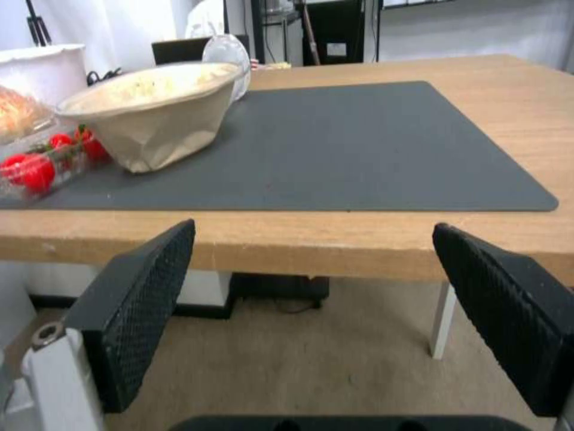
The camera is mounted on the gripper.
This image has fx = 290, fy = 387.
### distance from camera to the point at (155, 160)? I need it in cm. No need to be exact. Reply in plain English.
The point at (155, 160) sits 31 centimeters from the camera.

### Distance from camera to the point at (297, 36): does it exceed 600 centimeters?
No.

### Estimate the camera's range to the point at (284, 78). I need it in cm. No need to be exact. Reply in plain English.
Looking through the camera, the point at (284, 78) is about 65 centimeters away.

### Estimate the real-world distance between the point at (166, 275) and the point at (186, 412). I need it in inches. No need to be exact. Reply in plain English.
The direct distance between the point at (166, 275) and the point at (186, 412) works out to 38 inches.

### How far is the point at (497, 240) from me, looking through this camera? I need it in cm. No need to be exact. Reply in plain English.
The point at (497, 240) is at a depth of 18 centimeters.

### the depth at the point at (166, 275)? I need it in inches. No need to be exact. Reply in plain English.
From the lens, the point at (166, 275) is about 3 inches away.

